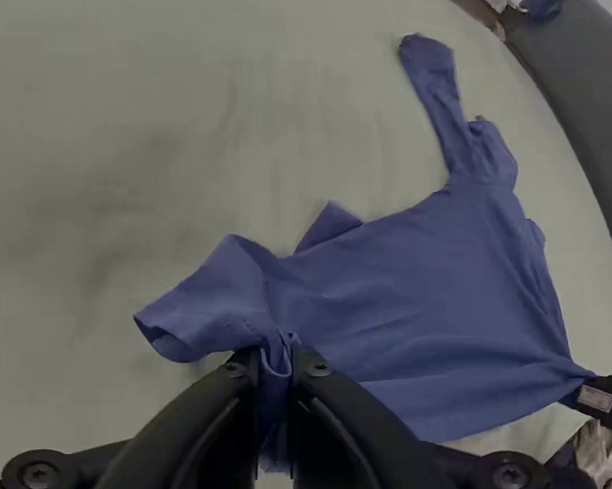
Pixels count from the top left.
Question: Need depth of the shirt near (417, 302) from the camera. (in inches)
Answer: Approximately 8.1 in.

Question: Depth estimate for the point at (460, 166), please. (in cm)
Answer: I'd say 37.7 cm.

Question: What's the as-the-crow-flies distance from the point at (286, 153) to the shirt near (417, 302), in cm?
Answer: roughly 16.2 cm

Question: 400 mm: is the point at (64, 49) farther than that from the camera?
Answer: No

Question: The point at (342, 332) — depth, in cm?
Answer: Looks like 17.8 cm.

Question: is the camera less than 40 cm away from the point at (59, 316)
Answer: Yes

